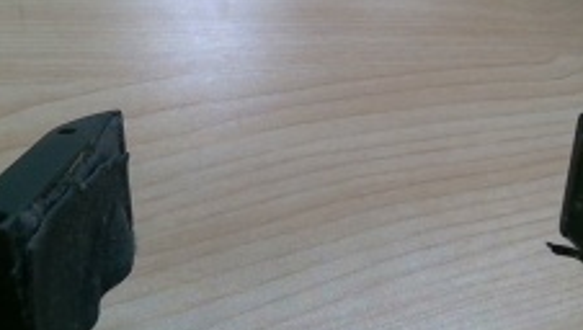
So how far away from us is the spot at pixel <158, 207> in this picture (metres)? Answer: 0.140
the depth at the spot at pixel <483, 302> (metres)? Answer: 0.143
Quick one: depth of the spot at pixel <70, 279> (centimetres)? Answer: 7.6
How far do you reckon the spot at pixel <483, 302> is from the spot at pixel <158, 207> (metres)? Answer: 0.085
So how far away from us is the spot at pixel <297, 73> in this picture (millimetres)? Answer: 189
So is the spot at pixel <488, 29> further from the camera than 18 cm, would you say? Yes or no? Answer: yes
